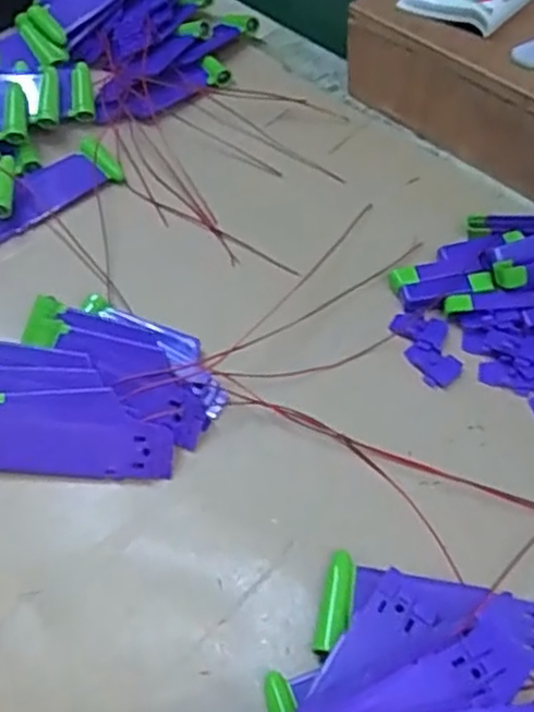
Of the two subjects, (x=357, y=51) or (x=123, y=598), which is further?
(x=357, y=51)

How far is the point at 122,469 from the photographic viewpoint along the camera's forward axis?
32.1 centimetres

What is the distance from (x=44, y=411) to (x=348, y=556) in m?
0.14

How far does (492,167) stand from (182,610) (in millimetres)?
280

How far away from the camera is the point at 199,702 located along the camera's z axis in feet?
0.90

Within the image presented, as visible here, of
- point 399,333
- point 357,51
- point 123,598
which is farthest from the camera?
point 357,51

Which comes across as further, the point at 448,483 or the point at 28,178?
the point at 28,178

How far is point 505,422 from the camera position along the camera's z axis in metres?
0.32

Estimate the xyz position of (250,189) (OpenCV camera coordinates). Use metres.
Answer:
(-0.009, -0.093, 0.412)

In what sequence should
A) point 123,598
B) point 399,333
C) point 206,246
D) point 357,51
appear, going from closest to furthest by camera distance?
1. point 123,598
2. point 399,333
3. point 206,246
4. point 357,51

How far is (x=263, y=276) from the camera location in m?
0.38

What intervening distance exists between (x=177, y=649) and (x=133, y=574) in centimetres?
3.5

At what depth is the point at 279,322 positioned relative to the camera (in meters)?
0.35

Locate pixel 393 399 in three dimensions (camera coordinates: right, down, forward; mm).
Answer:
(58, 20, 335)

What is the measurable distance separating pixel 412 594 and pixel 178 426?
0.12m

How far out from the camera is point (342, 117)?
44.1 centimetres

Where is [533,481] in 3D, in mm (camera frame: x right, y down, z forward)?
(111, 52, 307)

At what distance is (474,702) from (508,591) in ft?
0.19

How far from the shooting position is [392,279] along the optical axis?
1.179 feet

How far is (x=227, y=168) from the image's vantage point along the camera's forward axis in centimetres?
42.5

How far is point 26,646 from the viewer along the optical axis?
29.1cm

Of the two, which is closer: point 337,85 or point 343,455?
point 343,455

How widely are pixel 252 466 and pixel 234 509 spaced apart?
0.066 feet
